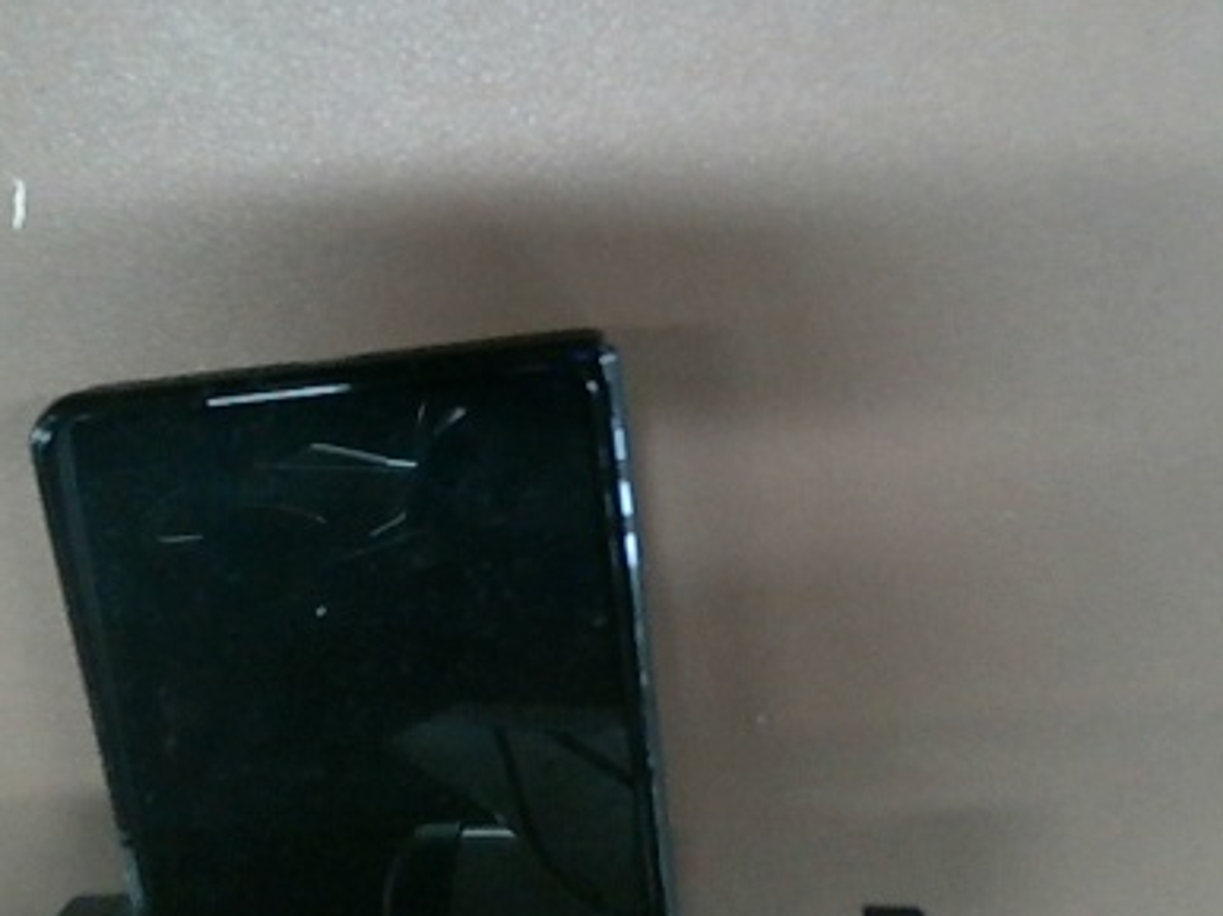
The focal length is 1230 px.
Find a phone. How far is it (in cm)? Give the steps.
Location: (353, 575)
Edge pixels: (125, 846), (660, 783)
Span in pixels = √((660 - 125)² + (846 - 783)²) = 539 px
Physical span ≈ 6.9 cm
Distance from the camera = focal length · physical span / span in pixels = 1230 · 6.9 / 539 = 15.7 cm
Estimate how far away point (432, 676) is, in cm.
15.0
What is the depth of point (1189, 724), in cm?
16.7
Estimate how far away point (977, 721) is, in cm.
16.6
